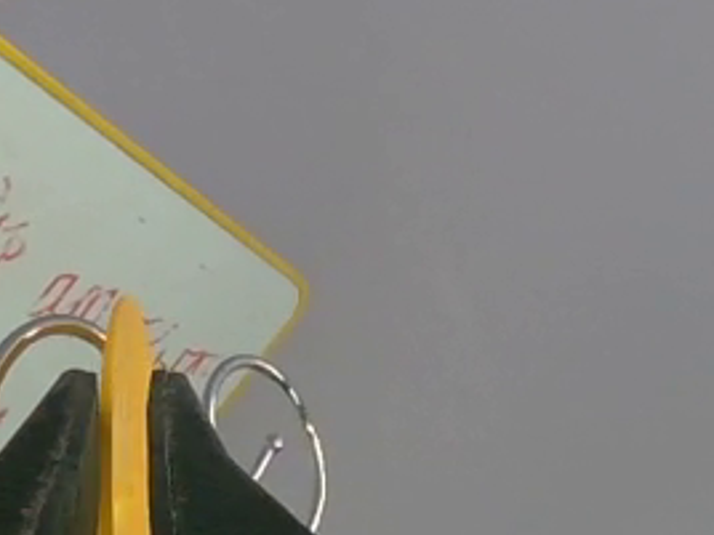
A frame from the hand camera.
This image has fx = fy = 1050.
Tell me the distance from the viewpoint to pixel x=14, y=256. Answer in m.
0.468
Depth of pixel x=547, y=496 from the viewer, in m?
0.719
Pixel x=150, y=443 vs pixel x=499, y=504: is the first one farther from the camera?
No
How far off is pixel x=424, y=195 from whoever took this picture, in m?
0.708
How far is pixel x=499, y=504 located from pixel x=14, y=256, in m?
0.397
